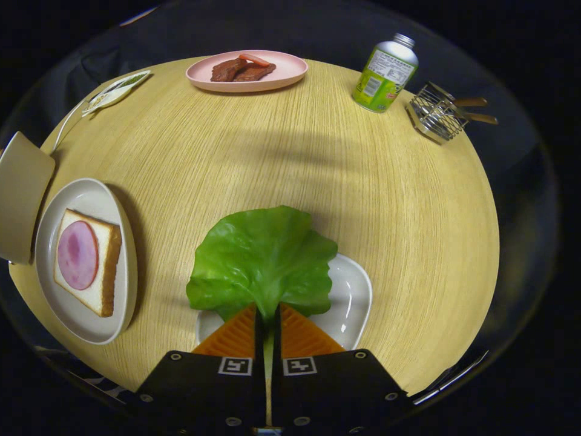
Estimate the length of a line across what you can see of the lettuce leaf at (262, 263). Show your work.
Real size ≈ 10.4 cm
Edge pixels: (194, 262), (328, 264)
Apparent size = √((328 − 194)² + (264 − 262)²) = 134 px
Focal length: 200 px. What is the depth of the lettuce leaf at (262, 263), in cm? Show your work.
Distance from the camera = focal length × real size ÷ apparent size = 200 × 10.4 ÷ 134 = 15.5 cm
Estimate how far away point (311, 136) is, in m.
0.20
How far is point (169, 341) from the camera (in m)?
0.13
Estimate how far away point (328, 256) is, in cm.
14.8
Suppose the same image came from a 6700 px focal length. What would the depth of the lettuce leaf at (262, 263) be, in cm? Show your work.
Distance from the camera = focal length × real size ÷ apparent size = 6700 × 10.4 ÷ 134 = 520.0 cm
